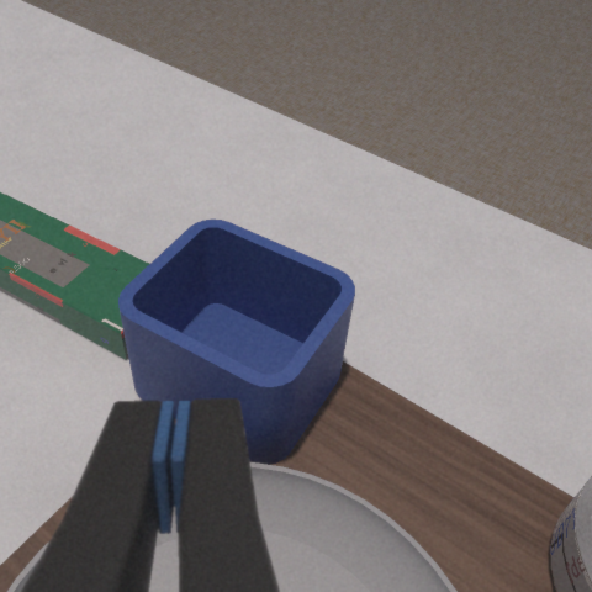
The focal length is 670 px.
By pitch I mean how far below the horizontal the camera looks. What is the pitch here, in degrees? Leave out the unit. 47
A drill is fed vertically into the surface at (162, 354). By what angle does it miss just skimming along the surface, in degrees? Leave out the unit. 0
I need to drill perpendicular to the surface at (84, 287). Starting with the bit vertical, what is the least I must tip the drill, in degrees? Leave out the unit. 0
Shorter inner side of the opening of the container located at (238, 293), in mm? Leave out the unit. 61
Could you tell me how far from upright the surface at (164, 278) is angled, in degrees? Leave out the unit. 0
